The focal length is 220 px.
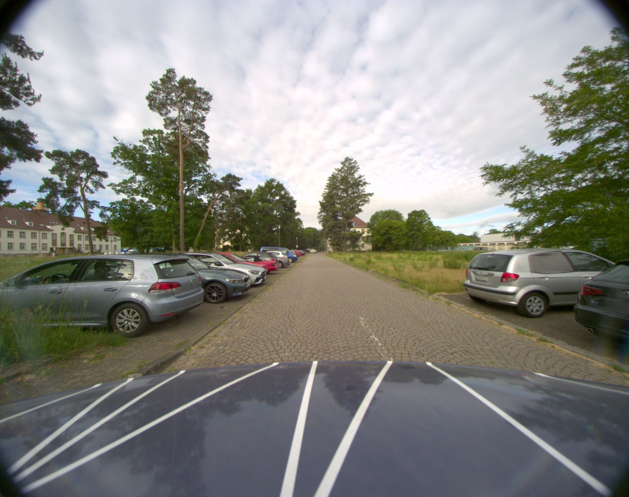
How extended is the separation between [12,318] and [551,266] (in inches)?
398

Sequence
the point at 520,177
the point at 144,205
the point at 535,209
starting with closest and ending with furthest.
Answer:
the point at 535,209 < the point at 520,177 < the point at 144,205

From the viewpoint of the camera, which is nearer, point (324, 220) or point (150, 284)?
point (150, 284)

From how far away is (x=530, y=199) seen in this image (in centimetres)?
846

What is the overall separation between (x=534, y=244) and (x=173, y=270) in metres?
11.9

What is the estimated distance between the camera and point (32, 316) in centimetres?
357

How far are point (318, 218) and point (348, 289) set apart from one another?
65224 mm

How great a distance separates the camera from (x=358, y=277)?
13.2m

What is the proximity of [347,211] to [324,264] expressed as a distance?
42.0 m

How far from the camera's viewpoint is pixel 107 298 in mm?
3834

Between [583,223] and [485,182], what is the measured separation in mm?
3043

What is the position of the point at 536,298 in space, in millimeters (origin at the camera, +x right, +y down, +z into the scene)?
(4967, 1060, 4972)

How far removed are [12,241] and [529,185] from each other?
121083mm

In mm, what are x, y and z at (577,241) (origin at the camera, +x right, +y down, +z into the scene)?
(7975, -292, 6735)

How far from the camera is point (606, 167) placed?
6.81m

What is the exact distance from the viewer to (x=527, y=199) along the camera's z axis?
8396mm

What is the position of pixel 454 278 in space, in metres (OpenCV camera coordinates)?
(7.19, 1.44, 11.48)

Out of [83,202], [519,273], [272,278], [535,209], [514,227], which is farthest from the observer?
[83,202]

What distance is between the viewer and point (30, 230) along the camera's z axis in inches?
2939

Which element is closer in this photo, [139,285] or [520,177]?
[139,285]

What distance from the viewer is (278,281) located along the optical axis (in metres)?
12.2

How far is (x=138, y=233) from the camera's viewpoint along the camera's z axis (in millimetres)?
67164

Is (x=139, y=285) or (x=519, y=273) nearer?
(x=139, y=285)
